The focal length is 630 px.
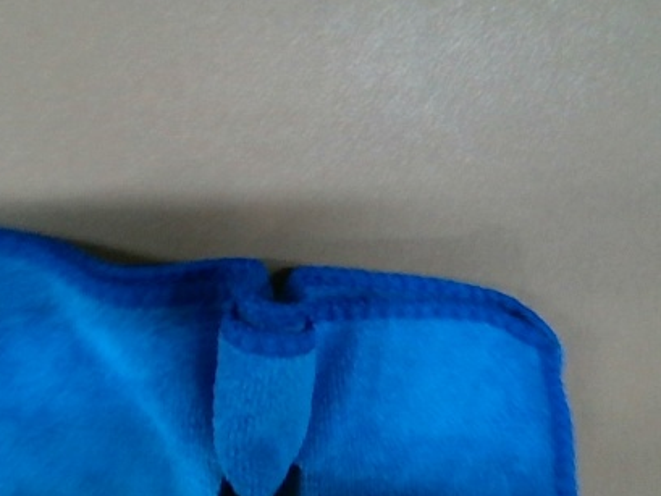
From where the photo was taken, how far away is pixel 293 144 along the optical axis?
0.15m

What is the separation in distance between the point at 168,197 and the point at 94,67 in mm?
34

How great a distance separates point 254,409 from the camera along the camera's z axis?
0.448ft

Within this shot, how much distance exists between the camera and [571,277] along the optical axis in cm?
15.6

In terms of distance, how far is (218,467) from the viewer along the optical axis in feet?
0.48

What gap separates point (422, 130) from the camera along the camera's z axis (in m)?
0.15

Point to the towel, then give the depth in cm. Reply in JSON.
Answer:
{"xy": [26, 432], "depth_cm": 15.0}

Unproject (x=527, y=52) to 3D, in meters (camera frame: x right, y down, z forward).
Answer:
(0.045, -0.045, 0.148)

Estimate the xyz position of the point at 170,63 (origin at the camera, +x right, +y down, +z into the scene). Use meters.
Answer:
(-0.037, -0.042, 0.144)

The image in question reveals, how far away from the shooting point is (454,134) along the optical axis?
15.0 cm

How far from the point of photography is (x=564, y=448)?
0.15 meters

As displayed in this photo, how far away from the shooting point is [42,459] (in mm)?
151

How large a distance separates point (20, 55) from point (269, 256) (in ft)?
0.24

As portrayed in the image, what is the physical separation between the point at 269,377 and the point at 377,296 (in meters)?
0.03

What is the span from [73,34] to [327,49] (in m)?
0.06
